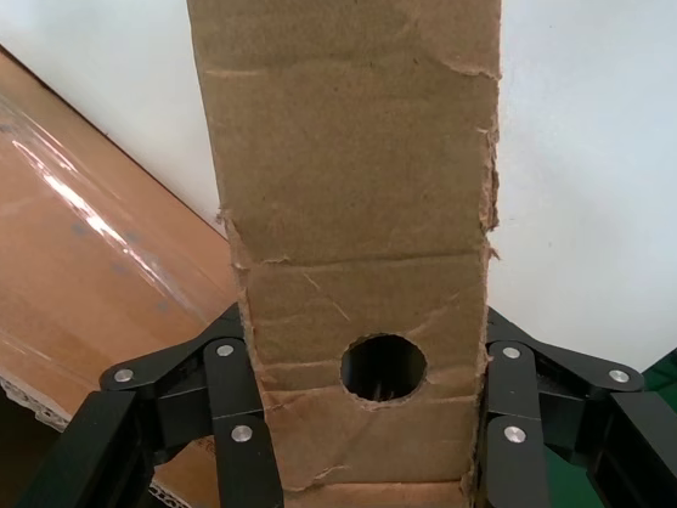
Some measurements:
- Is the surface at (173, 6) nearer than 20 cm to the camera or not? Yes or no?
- No
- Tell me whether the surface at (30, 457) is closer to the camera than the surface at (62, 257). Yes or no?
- No
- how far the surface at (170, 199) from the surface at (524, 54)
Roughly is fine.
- Around 24 cm
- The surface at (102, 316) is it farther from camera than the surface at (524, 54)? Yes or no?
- No
